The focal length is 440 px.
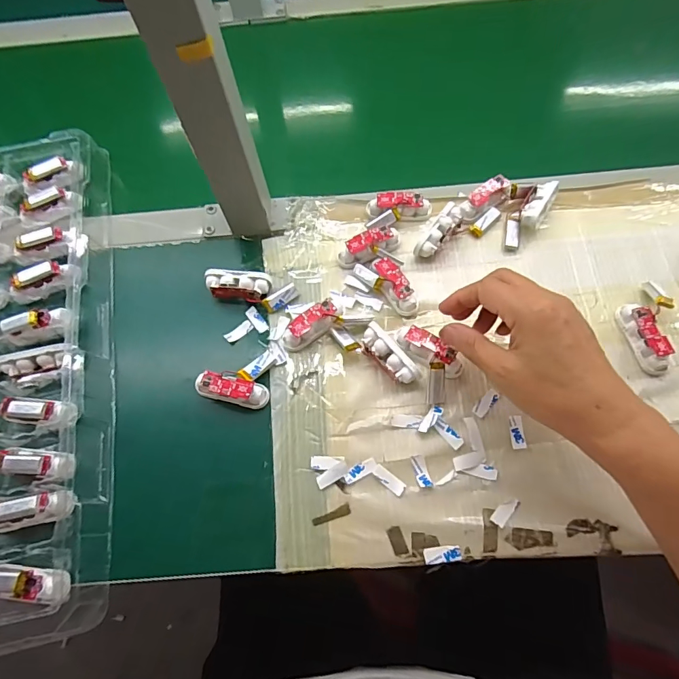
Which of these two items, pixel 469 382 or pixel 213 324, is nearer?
pixel 469 382

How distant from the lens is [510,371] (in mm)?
285

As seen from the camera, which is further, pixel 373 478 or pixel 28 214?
pixel 28 214

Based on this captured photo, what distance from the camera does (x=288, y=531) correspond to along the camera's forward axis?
0.329 metres

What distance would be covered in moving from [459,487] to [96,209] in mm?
435

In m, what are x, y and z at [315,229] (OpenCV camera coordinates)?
(-0.024, -0.109, 0.431)

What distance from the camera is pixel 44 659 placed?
0.892 meters

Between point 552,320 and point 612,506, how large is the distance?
0.159 meters

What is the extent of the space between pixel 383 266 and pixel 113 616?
1.003 metres

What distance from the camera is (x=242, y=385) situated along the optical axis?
35.8cm

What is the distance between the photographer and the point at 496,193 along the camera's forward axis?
420 mm

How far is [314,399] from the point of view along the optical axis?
367 mm

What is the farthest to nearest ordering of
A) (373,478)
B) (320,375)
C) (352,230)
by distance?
(352,230) > (320,375) > (373,478)

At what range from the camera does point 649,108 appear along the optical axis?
1064 mm

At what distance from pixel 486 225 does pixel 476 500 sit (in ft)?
0.817

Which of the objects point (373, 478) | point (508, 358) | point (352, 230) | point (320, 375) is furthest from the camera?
point (352, 230)

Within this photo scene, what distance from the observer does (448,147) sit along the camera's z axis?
1.301 metres

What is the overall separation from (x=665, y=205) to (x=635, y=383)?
0.195 metres

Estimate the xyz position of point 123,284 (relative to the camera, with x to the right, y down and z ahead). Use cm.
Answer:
(-20.9, -5.4, 42.3)

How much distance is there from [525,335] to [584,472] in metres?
0.134

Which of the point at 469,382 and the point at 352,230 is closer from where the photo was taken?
the point at 469,382

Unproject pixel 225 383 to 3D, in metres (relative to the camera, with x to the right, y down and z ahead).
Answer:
(-0.093, 0.036, 0.357)

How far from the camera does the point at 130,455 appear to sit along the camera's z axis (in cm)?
35.8
